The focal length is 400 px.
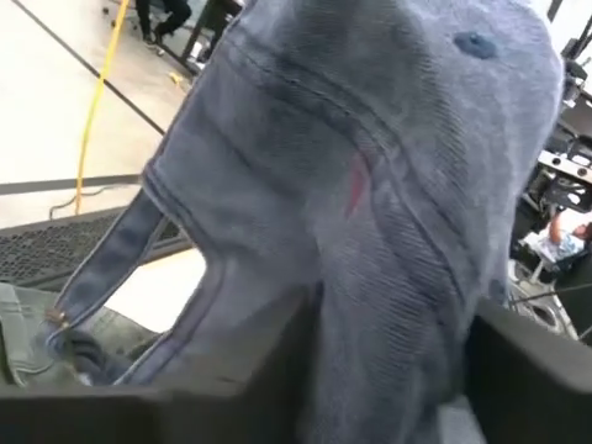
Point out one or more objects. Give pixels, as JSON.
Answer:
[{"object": "back strap", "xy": [121, 259]}]

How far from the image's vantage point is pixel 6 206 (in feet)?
5.963

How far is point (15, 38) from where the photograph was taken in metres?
3.084

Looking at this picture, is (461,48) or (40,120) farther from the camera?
(40,120)

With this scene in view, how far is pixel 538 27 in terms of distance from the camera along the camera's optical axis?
0.306 feet

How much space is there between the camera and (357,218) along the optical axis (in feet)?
0.288

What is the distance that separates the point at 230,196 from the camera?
0.114 metres

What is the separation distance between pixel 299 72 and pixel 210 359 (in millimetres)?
70

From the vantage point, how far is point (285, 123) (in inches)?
4.07

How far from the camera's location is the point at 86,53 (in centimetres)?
353.1

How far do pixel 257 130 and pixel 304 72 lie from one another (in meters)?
0.020

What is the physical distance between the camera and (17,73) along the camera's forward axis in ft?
8.918

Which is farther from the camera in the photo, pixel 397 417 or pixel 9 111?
pixel 9 111

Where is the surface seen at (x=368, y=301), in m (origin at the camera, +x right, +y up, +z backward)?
(0.015, -0.016, -0.081)

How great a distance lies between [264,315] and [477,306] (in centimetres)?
4.6

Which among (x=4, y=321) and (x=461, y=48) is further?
(x=4, y=321)

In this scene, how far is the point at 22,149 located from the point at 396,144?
2.521 metres

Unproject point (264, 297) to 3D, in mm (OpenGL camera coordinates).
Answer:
(-8, -20, -107)
